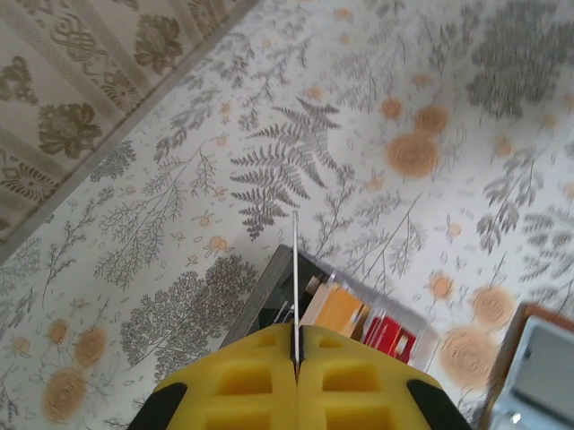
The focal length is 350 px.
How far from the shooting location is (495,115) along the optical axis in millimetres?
318

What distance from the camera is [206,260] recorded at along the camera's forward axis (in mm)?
316

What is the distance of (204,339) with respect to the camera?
289 mm

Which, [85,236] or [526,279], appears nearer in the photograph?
[526,279]

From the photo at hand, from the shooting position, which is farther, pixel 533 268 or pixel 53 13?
pixel 53 13

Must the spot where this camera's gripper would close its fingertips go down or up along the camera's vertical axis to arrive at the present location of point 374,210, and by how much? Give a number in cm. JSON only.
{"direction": "up", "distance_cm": 3.8}

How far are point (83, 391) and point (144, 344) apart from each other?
0.206 ft

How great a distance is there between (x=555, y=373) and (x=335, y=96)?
291 mm

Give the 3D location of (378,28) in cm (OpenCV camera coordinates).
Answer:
(9.8, -20.7, 38.3)

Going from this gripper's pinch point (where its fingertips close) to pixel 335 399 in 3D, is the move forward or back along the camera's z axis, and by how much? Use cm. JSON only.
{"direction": "back", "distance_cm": 3.5}

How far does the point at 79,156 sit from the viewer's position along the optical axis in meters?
0.399

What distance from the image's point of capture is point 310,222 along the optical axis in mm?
311

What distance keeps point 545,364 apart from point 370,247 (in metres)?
0.141

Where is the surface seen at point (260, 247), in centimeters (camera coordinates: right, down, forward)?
(-2.6, 2.9, 31.1)

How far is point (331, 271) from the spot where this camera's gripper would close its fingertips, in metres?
0.146

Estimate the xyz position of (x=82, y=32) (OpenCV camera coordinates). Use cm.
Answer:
(-19.7, -17.4, 32.8)

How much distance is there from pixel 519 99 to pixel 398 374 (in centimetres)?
34.7

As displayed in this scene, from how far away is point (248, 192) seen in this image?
33.4cm

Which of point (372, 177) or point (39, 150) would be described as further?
point (39, 150)

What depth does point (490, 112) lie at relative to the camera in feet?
1.051

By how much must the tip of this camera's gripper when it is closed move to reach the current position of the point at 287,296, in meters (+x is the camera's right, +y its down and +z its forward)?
(-0.004, 0.018, 0.131)

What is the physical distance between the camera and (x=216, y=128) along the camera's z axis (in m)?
0.371

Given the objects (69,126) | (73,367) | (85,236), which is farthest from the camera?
(69,126)

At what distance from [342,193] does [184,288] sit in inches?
6.46

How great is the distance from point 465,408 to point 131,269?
11.65 inches

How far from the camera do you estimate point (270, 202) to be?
326 millimetres

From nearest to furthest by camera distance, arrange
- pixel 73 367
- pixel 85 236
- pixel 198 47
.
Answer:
pixel 73 367 → pixel 85 236 → pixel 198 47
